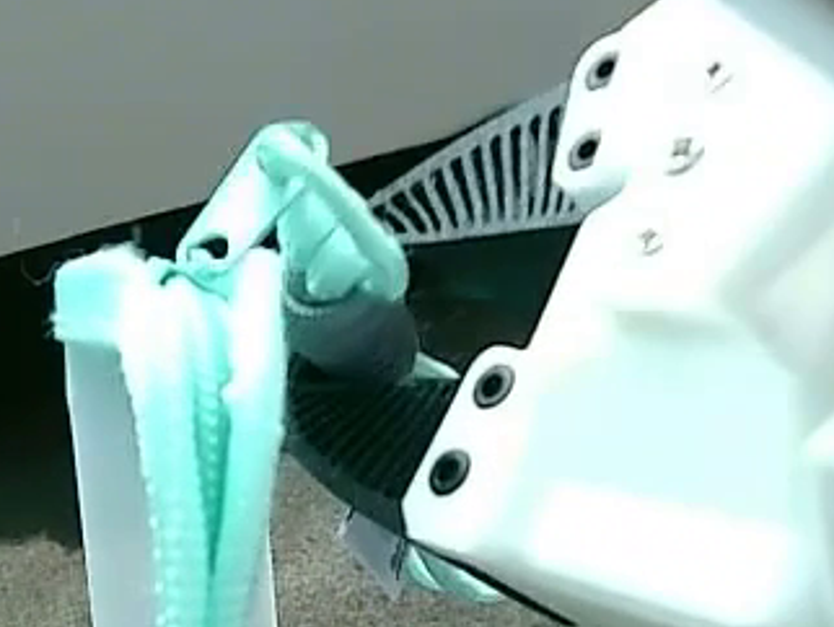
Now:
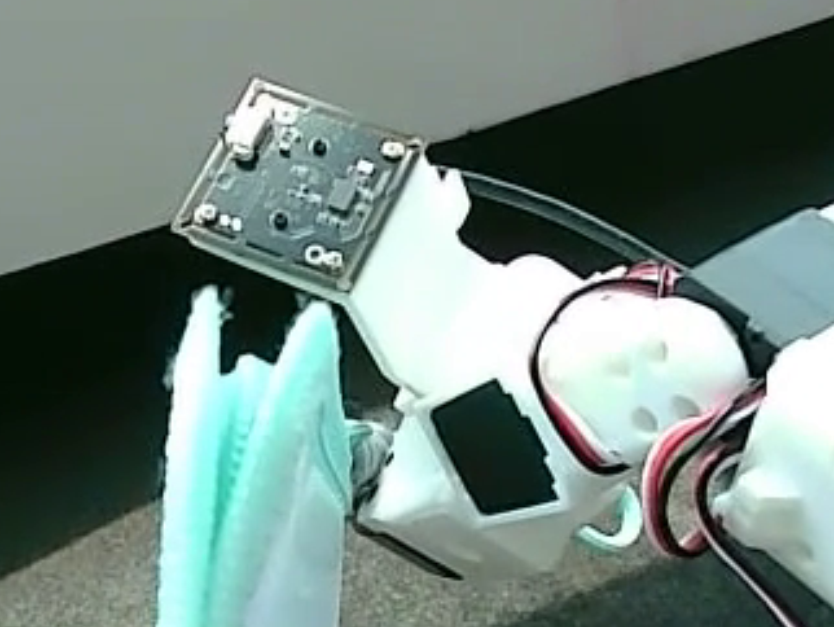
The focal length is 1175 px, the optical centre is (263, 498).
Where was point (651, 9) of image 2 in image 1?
out of view
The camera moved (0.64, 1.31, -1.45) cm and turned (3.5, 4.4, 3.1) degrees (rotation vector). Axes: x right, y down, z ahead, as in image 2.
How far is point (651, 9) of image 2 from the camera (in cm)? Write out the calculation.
In image 1: out of view, so can't triangulate
Depth by eye ≈ 53.5 cm
